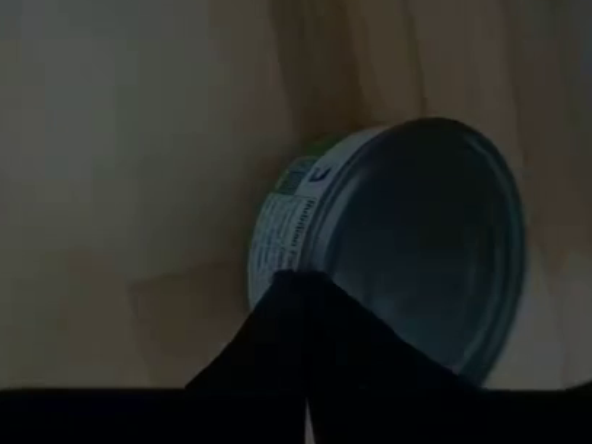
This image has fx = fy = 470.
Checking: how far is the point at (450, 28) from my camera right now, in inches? 6.7 in
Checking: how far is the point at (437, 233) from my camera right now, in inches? 5.0 in
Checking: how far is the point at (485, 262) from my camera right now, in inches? 5.4 in
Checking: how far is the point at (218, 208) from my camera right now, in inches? 5.9 in
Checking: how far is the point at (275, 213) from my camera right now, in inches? 5.0 in
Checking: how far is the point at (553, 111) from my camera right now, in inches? 7.3 in
